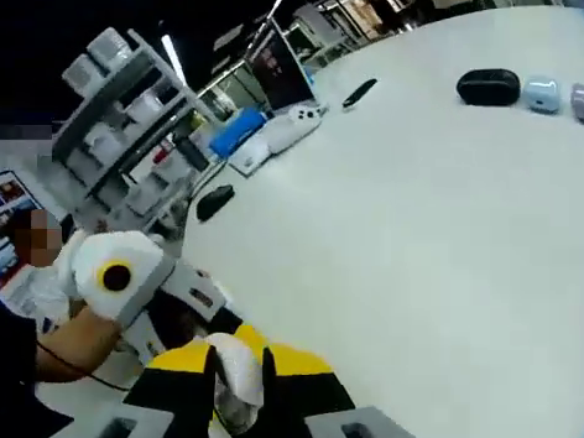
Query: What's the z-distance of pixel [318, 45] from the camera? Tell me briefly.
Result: 490.8 cm.
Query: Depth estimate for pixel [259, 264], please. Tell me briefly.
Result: 28.1 cm, roughly.
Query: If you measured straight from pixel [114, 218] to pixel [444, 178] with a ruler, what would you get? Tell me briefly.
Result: I'd say 222.6 cm.
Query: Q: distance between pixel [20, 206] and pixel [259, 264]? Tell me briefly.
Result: 197.5 cm or so.
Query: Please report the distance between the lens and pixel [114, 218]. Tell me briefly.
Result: Close to 177.7 cm.
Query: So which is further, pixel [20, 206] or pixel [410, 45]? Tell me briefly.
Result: That's pixel [20, 206].
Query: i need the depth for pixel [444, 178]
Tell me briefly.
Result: About 19.9 cm.
